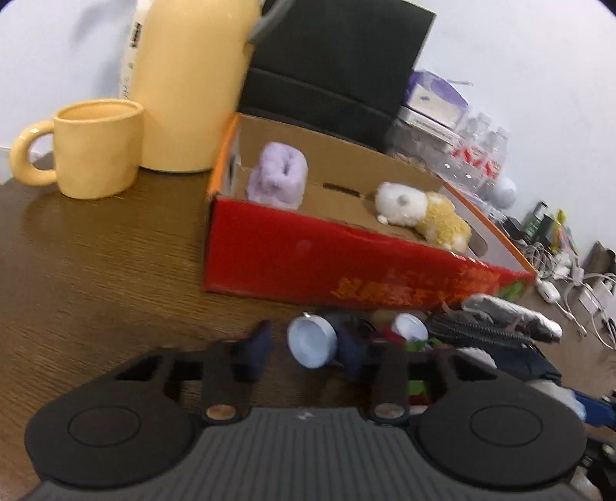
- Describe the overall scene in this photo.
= A cluttered wooden table holds an open red box with small plush-like items inside, and a yellow mug and a larger yellow container stand to the left. Assorted small items and cables are spread on the right, with a pale wall behind. Black gripper parts fill the bottom of the view.
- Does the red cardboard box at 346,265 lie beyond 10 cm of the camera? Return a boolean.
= True
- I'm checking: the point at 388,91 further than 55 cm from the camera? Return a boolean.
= False
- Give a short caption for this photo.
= Robot gripper facing a cluttered tabletop
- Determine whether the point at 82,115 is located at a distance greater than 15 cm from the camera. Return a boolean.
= True
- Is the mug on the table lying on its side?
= No, the mug is standing upright.
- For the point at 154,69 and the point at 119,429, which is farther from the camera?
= point at 154,69
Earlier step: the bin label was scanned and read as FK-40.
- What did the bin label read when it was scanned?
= FK-40
